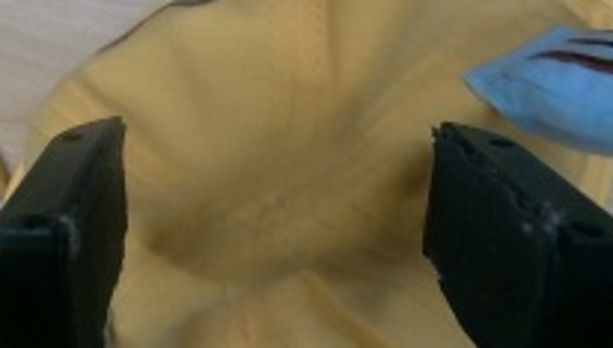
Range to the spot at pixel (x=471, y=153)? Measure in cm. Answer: I'd estimate 9.7 cm.
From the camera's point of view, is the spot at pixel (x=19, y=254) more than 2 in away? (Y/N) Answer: Y
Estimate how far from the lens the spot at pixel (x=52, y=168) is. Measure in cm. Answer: That's 8.3 cm.
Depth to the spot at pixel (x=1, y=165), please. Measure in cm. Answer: Somewhere near 24.4 cm.
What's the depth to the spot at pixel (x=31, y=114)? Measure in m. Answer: Close to 0.245 m.
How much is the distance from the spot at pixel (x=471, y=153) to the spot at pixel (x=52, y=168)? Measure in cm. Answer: It comes to 5.9 cm.
